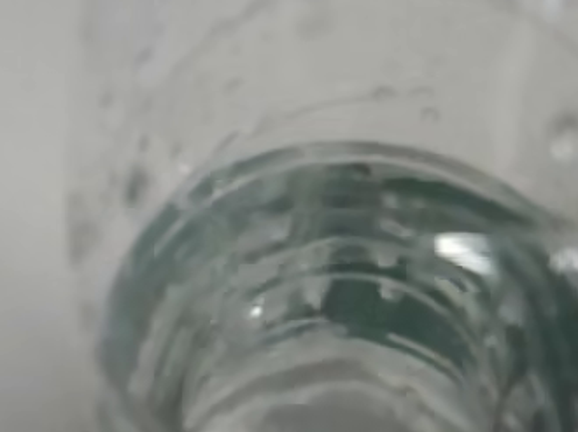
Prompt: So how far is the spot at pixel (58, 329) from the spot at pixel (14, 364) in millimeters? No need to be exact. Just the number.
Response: 13

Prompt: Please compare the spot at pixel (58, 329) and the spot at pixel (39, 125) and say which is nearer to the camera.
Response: spot at pixel (58, 329)

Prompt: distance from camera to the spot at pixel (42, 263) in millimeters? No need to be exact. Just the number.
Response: 211

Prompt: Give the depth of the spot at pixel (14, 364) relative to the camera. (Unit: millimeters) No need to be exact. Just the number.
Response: 186

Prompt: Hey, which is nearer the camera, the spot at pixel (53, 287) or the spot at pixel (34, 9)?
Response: spot at pixel (53, 287)

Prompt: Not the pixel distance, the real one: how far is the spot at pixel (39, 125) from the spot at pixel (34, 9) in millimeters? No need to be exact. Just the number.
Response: 75

